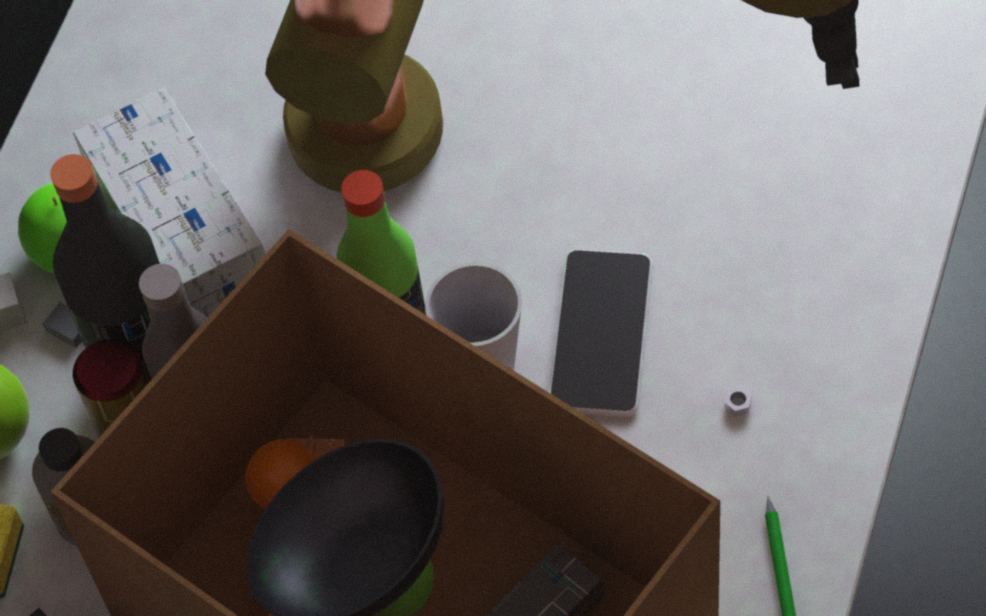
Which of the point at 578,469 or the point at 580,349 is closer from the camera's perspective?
the point at 578,469

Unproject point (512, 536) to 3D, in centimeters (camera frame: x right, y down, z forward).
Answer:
(1.5, 17.5, 199.4)

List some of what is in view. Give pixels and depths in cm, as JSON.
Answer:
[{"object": "box", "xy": [172, 195], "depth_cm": 210.0}, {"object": "nut", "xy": [740, 394], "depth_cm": 203.9}]

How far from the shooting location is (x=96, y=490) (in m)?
1.842

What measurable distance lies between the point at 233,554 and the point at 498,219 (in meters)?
0.362

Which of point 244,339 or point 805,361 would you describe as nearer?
point 244,339

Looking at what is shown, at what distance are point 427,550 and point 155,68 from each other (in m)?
0.662

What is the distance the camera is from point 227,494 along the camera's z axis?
2.028 m

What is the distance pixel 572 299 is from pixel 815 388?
0.207 m

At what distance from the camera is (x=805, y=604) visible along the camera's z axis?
6.403 feet

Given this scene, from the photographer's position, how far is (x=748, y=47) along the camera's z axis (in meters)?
2.213

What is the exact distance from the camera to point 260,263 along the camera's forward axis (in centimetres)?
187.7

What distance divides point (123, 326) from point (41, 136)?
33.3 centimetres

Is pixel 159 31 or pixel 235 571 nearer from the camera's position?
pixel 235 571

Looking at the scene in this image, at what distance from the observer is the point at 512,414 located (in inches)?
73.67

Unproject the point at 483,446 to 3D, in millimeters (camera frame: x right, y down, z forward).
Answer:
(-7, 104, 1959)

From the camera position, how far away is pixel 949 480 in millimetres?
2735

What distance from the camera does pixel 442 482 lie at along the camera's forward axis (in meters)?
2.021
